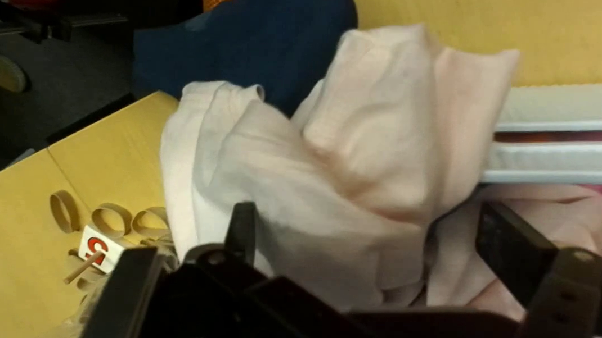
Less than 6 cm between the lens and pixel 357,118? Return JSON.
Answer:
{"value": false}
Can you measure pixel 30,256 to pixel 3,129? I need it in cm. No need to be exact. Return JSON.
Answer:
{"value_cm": 115}
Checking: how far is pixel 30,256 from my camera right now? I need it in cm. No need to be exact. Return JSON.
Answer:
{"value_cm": 53}
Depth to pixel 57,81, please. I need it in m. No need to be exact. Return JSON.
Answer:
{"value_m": 1.28}
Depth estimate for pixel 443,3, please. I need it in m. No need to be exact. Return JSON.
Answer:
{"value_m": 0.28}
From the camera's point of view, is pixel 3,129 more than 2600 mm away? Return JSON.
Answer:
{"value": false}
